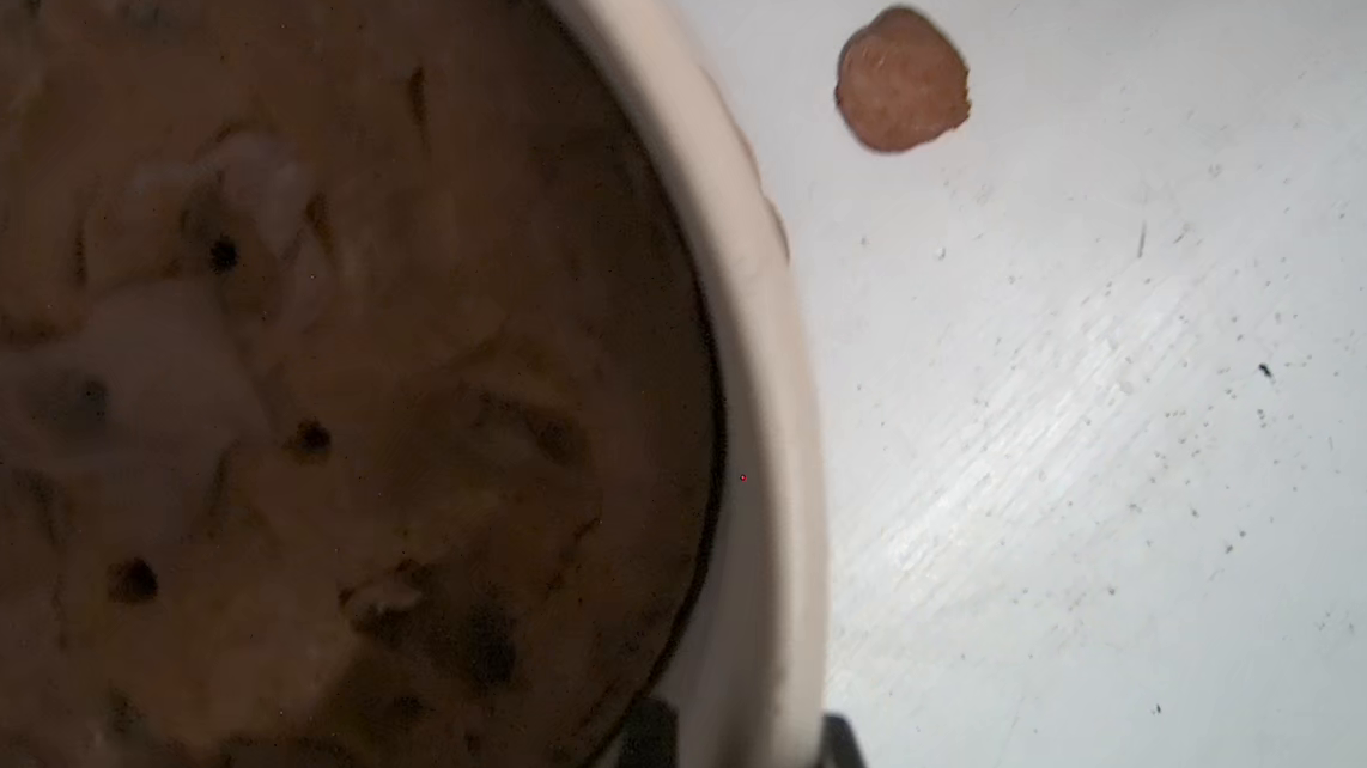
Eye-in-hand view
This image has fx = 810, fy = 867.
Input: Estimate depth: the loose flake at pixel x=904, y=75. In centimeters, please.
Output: I'd estimate 25 cm.
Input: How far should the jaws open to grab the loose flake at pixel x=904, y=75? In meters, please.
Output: Approximately 0.04 m.
